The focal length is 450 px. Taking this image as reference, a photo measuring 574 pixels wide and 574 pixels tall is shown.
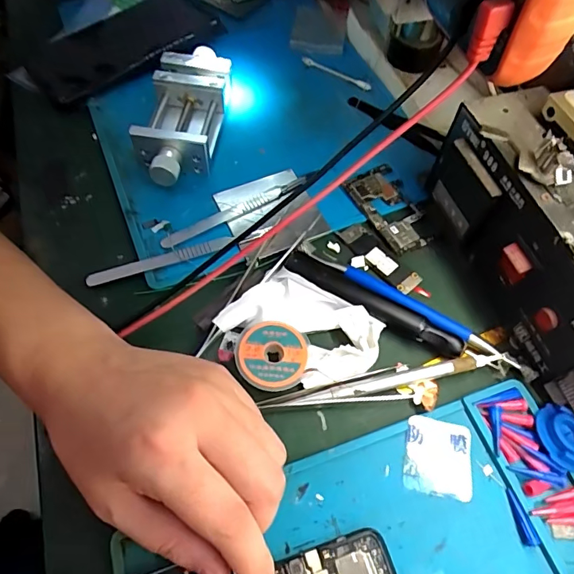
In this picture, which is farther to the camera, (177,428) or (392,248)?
(392,248)

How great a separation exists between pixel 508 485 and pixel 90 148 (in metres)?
0.372

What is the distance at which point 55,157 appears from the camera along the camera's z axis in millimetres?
363

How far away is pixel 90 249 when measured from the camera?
0.314m

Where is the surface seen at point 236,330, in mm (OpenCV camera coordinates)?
(-32, 28, 290)

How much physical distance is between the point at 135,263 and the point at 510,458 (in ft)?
0.847

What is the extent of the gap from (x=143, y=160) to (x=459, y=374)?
0.889 ft

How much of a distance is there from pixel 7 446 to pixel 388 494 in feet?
3.242

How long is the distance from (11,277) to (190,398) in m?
0.138

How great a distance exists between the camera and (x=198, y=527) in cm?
17.9

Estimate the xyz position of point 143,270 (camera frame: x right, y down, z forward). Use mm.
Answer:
(-97, -11, 306)

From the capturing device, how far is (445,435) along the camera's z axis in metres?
0.263

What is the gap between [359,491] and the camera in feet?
0.813

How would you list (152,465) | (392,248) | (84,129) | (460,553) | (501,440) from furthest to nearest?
(84,129)
(392,248)
(501,440)
(460,553)
(152,465)

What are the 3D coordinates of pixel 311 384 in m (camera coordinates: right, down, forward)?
(0.015, 0.058, 0.271)

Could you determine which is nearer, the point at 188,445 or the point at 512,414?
the point at 188,445

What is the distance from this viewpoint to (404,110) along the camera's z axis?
0.386 m

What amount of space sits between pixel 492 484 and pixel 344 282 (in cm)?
14.4

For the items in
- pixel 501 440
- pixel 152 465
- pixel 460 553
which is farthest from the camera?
pixel 501 440

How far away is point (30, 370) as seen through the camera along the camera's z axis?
0.730 ft

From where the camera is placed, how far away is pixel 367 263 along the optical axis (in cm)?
31.9

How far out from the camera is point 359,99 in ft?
1.293

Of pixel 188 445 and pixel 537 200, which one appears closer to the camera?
pixel 188 445
